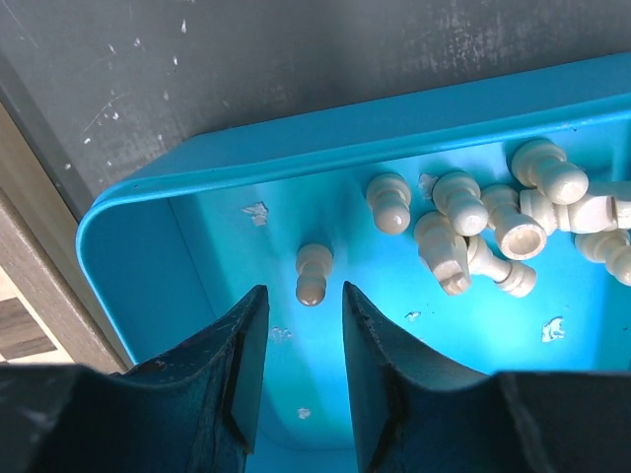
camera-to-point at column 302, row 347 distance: 18.8 centimetres
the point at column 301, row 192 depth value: 15.0 centimetres
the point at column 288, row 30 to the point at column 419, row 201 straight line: 7.6 centimetres
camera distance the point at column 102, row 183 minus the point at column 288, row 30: 3.3 centimetres
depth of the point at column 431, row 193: 14.4 centimetres
